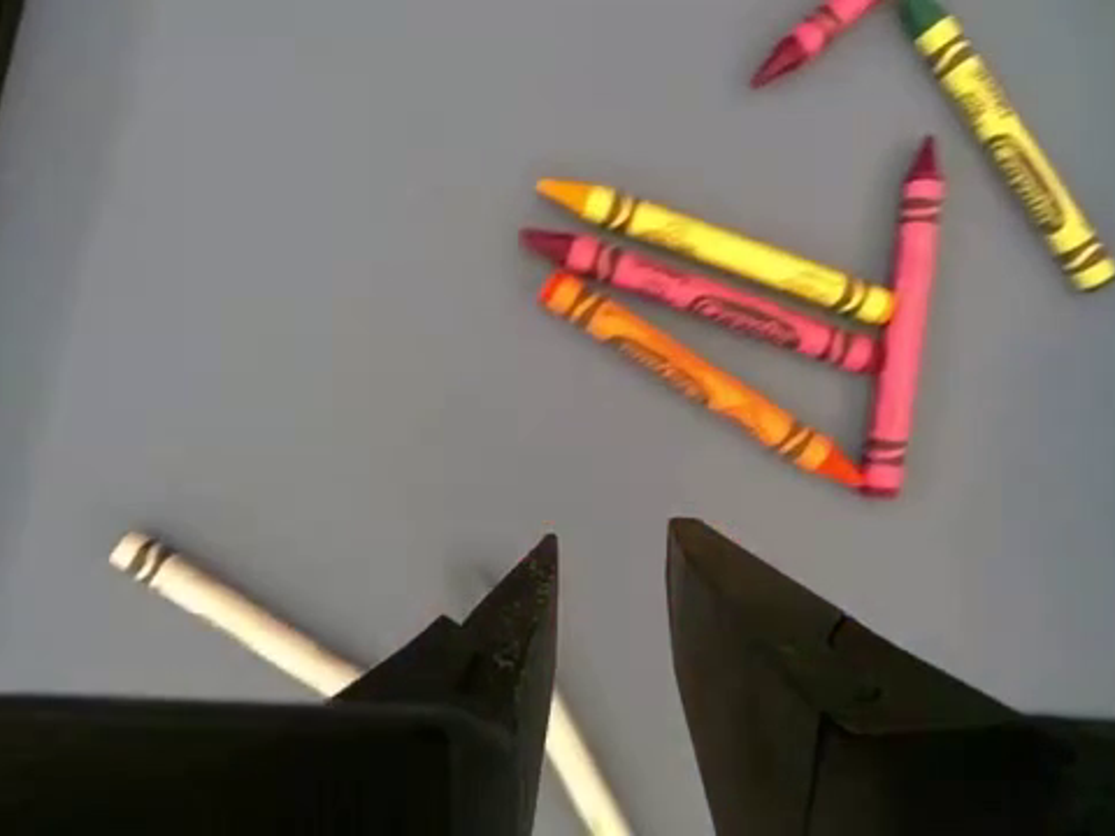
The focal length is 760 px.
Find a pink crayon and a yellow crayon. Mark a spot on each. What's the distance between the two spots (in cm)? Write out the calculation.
Pink crayon: at (602, 263), depth: about 17.9 cm
Yellow crayon: at (639, 219), depth: about 18.0 cm
Gap across the image: about 1.4 cm
Depth gap = 18.0 - 17.9 = 0.1 cm
Distance = sqrt(gap across the image^2 + depth gap^2) = sqrt(1.4^2 + 0.1^2) = 1.4 cm
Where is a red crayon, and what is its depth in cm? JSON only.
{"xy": [788, 49], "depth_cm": 18.3}
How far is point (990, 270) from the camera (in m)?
0.19
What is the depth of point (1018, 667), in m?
0.19
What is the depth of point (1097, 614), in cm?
19.3
